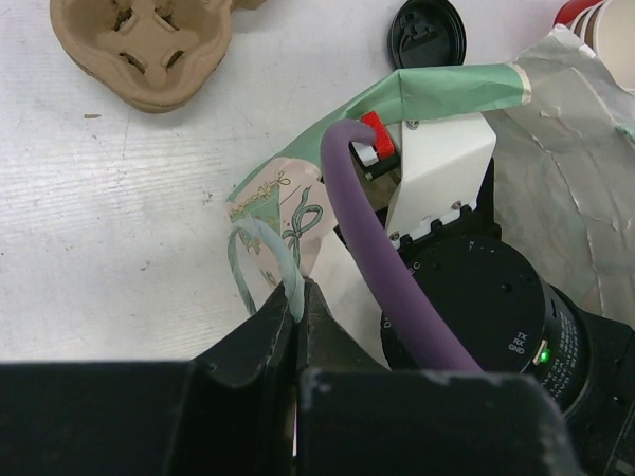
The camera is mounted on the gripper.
Operator: is point 601,441 closer than 10cm to the camera
Answer yes or no.
Robot: No
Operator: From where this photo was taken, how far away is point 237,293? Answer in a sentence.
Robot: The camera sees point 237,293 at a depth of 38.4cm.
Operator: how far away is point 89,326 from the camera in this shot
Answer in a sentence.
Robot: The distance from the camera to point 89,326 is 34.3cm.
Operator: What distance is point 120,305 from the camera at? Answer in a sentence.
Robot: Point 120,305 has a depth from the camera of 35.0cm.
Operator: Estimate the camera's range to point 50,113. Answer in a sentence.
Robot: The range from the camera to point 50,113 is 32.7cm.
Operator: how far away is point 236,103 from point 89,326
Answer in a sentence.
Robot: The vector from point 89,326 to point 236,103 has a length of 23.1cm.
Operator: Which is at less depth: point 236,103 or point 537,287? Answer in a sentence.
Robot: Between point 236,103 and point 537,287, the one closer to the camera is point 537,287.
Operator: dist point 601,441 to point 237,293? Answer in a sentence.
Robot: The Euclidean distance from point 601,441 to point 237,293 measures 30.0cm.
